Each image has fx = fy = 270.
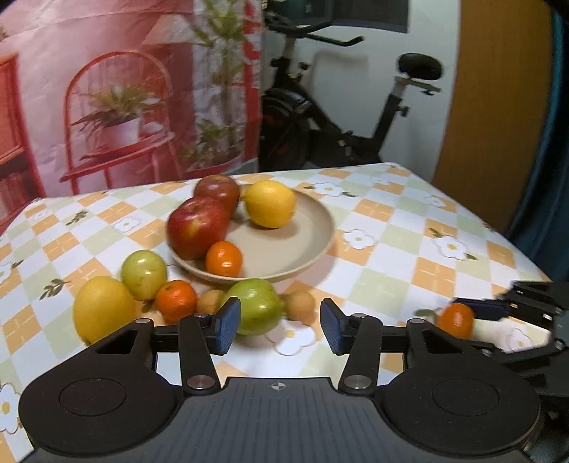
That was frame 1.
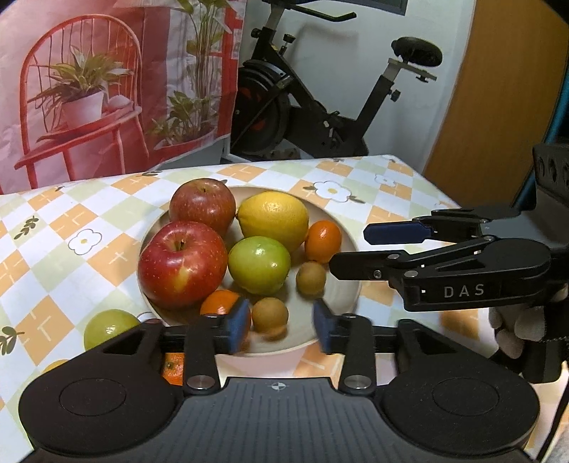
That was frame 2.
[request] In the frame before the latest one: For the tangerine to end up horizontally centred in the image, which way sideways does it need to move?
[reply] right
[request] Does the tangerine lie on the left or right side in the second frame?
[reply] left
